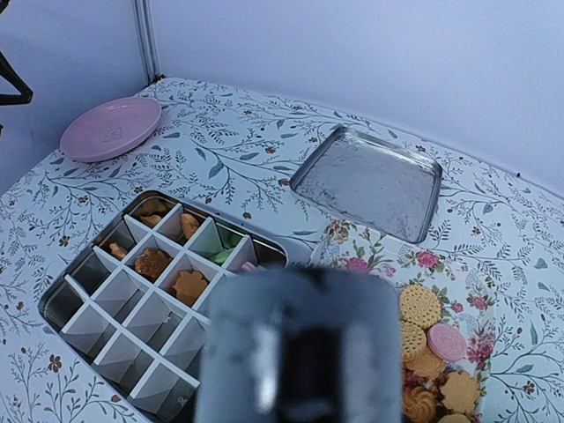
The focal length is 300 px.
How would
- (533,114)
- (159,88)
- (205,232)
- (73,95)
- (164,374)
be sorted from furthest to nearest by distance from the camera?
(159,88) > (73,95) > (533,114) > (205,232) > (164,374)

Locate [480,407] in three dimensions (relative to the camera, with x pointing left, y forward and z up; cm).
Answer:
(-17.6, 18.6, -17.6)

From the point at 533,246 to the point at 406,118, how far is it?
1.043 ft

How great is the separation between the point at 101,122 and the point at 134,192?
9.50 inches

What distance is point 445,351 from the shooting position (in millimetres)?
221

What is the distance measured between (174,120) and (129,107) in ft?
0.387

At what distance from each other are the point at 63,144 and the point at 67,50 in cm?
21.9

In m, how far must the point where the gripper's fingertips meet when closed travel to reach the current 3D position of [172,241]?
0.203

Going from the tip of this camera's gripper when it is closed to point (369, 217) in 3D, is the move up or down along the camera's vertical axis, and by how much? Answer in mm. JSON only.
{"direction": "up", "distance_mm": 43}

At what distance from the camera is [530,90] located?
35.7cm

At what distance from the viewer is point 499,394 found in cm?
20.4

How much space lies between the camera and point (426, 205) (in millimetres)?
373

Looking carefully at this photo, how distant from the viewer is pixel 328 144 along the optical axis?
0.460 m

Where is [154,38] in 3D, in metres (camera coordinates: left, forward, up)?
(0.320, 0.619, 0.427)

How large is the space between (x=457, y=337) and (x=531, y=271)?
179 millimetres

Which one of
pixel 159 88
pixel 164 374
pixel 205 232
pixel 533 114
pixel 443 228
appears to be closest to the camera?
pixel 164 374

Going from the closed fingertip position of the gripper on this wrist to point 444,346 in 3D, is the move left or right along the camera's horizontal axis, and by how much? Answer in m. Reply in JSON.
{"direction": "right", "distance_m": 0.145}

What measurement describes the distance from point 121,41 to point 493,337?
33.69 inches

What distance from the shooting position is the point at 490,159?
0.478 meters

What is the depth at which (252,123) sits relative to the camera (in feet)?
1.638

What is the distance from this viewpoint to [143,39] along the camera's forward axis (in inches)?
23.98

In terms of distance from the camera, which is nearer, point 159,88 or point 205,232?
point 205,232

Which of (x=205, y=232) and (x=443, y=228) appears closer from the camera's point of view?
(x=205, y=232)

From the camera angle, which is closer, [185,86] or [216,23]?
[216,23]

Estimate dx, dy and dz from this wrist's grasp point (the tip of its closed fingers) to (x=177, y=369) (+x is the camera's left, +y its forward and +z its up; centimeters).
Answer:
(7.6, 9.1, -6.2)

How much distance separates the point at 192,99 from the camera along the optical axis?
1.873ft

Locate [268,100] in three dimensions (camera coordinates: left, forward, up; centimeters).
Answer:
(2.9, 56.5, 21.5)
